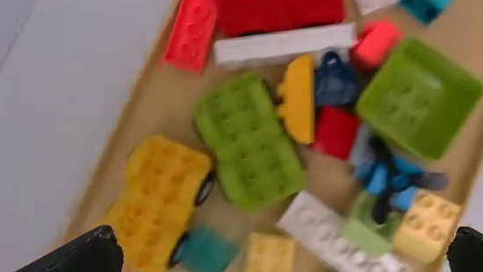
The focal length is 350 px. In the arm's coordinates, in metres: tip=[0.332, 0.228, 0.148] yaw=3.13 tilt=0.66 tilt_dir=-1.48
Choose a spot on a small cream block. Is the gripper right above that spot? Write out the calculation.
Small cream block: at (267, 268)
Where the gripper would land: (299, 211)
Gap right in the image ≈ -0.024 m
Gap up in the image ≈ -0.039 m
Image right, in the arm's axes = (cos(yaw), sin(yaw)) = (cos(3.13), sin(3.13)) = (-1.000, 0.012)
Image up, in the arm's axes = (-sin(yaw), cos(yaw)) = (-0.012, -1.000)
Move = gap right × image right + gap up × image up = -0.024 × (-1.000, 0.012) + (-0.039) × (-0.012, -1.000) = (0.024, 0.039) m
Goal = tip + move = (0.332, 0.228) + (0.024, 0.039) = (0.356, 0.267) m
Distance to move = √(0.024² + 0.039²) = 0.046 m
Lined up (within 0.02 m)? 0.046 ≥ 0.02, so no
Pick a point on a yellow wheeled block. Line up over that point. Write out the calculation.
Yellow wheeled block: at (160, 198)
Where the gripper would land: (299, 211)
Gap right in the image ≈ -0.101 m
Gap up in the image ≈ 0.010 m
Image right, in the arm's axes = (cos(yaw), sin(yaw)) = (cos(3.13), sin(3.13)) = (-1.000, 0.012)
Image up, in the arm's axes = (-sin(yaw), cos(yaw)) = (-0.012, -1.000)
Move = gap right × image right + gap up × image up = -0.101 × (-1.000, 0.012) + 0.010 × (-0.012, -1.000) = (0.101, -0.011) m
Goal = tip + move = (0.332, 0.228) + (0.101, -0.011) = (0.433, 0.217) m
Distance to move = √(0.101² + (-0.011)²) = 0.102 m
Lined up before the move (within 0.02 m)? 0.102 ≥ 0.02, so no
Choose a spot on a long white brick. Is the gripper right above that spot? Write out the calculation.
Long white brick: at (345, 245)
Where the gripper would land: (299, 211)
Gap right in the image ≈ 0.033 m
Gap up in the image ≈ -0.024 m
Image right, in the arm's axes = (cos(yaw), sin(yaw)) = (cos(3.13), sin(3.13)) = (-1.000, 0.012)
Image up, in the arm's axes = (-sin(yaw), cos(yaw)) = (-0.012, -1.000)
Move = gap right × image right + gap up × image up = 0.033 × (-1.000, 0.012) + (-0.024) × (-0.012, -1.000) = (-0.033, 0.024) m
Goal = tip + move = (0.332, 0.228) + (-0.033, 0.024) = (0.299, 0.252) m
Distance to move = √((-0.033)² + 0.024²) = 0.041 m
Lined up (within 0.02 m)? 0.041 ≥ 0.02, so no
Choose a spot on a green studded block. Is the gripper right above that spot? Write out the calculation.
Green studded block: at (252, 139)
Where the gripper would land: (299, 211)
Gap right in the image ≈ -0.034 m
Gap up in the image ≈ 0.053 m
Image right, in the arm's axes = (cos(yaw), sin(yaw)) = (cos(3.13), sin(3.13)) = (-1.000, 0.012)
Image up, in the arm's axes = (-sin(yaw), cos(yaw)) = (-0.012, -1.000)
Move = gap right × image right + gap up × image up = -0.034 × (-1.000, 0.012) + 0.053 × (-0.012, -1.000) = (0.033, -0.053) m
Goal = tip + move = (0.332, 0.228) + (0.033, -0.053) = (0.365, 0.175) m
Distance to move = √(0.033² + (-0.053)²) = 0.062 m
Lined up (within 0.02 m)? 0.062 ≥ 0.02, so no
